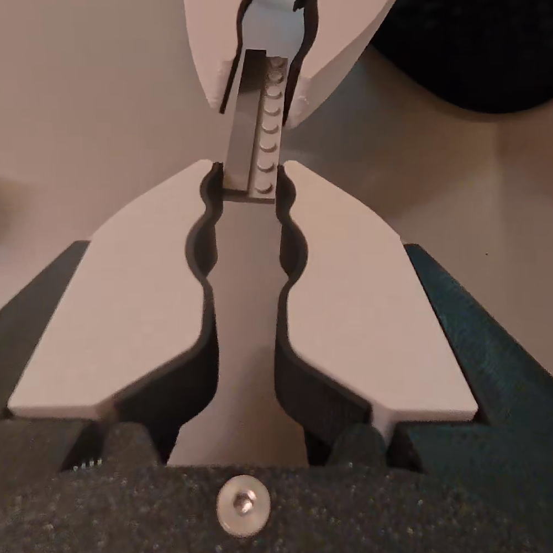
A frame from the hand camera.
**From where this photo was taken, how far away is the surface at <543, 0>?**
That's 24.2 centimetres.

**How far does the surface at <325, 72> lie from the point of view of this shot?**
Depth: 14.0 centimetres.

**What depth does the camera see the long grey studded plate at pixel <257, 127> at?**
It's about 14.1 centimetres away.

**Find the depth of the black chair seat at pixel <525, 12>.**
Around 23.8 centimetres.

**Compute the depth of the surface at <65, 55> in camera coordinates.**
Close to 23.6 centimetres.

